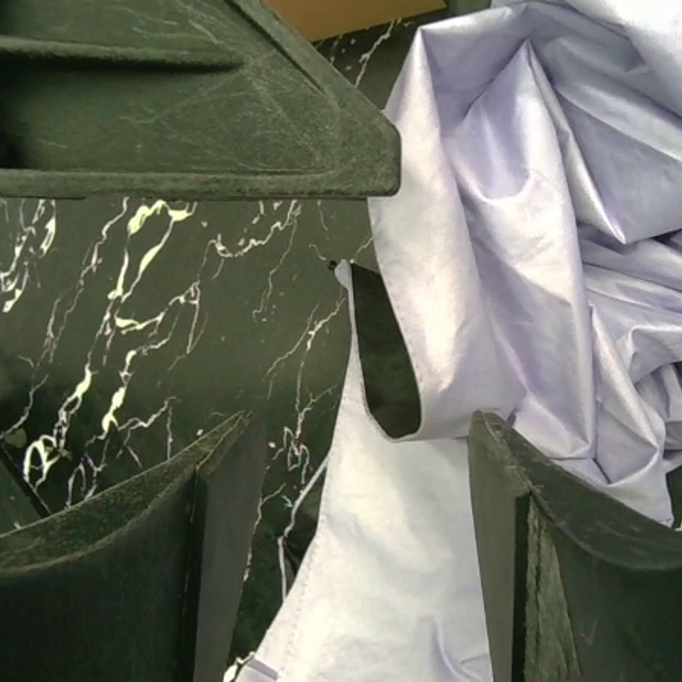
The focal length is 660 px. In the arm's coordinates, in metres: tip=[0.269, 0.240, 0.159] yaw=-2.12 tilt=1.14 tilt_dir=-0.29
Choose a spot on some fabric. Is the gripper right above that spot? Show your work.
Fabric: at (635, 241)
Spot straight below the gripper: (414, 432)
Offset right in the picture ~ 0.054 m
Offset up in the picture ~ 0.053 m
Picture right, in the arm's axes = (cos(yaw), sin(yaw)) = (cos(-2.12), sin(-2.12)) = (-0.522, -0.853)
Picture up, in the arm's axes = (-sin(yaw), cos(yaw)) = (0.853, -0.522)
Move = offset right * picture right + offset up * picture up = 0.054 * (-0.522, -0.853) + 0.053 * (0.853, -0.522) = (0.017, -0.074) m
Goal = tip + move = (0.269, 0.240) + (0.017, -0.074) = (0.286, 0.166) m
Length of the move = sqrt(0.017**2 + (-0.074)**2) = 0.076 m
Lined up (within 0.02 m)? 0.076 >= 0.02, so no
